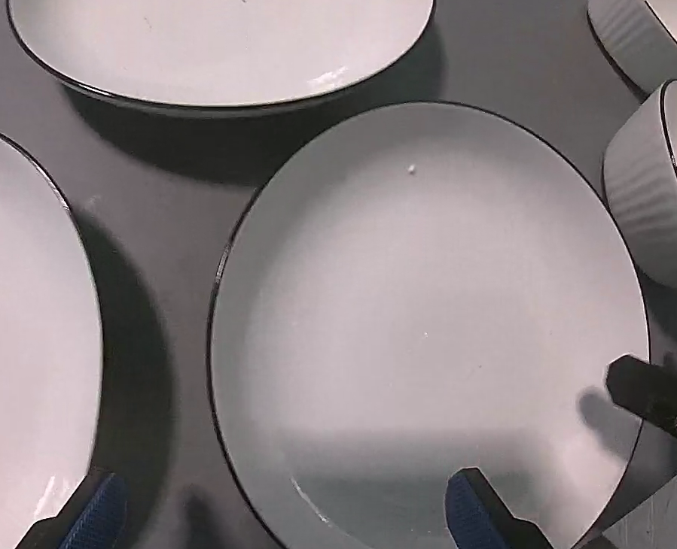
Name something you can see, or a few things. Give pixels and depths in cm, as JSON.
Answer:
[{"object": "table", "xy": [166, 156], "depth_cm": 14.9}]

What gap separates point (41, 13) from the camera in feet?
0.389

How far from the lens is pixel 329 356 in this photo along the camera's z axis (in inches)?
5.85

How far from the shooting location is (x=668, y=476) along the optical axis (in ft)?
0.609

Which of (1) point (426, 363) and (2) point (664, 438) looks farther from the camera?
(2) point (664, 438)

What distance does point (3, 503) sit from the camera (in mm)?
108

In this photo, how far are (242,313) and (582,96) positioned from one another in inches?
8.33

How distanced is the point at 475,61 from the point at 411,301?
0.122 m

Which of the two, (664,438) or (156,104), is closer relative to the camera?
(156,104)

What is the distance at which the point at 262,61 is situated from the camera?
0.505 ft

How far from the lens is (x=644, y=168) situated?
0.554ft

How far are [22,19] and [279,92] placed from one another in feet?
0.301

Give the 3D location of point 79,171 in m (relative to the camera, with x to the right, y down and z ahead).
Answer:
(-0.087, -0.039, 0.140)

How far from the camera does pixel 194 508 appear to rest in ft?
0.420

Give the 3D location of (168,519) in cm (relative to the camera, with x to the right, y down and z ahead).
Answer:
(-5.3, 7.7, 12.5)

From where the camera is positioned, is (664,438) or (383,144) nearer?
(383,144)

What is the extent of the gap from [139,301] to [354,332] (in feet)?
0.231

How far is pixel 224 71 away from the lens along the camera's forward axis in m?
0.149
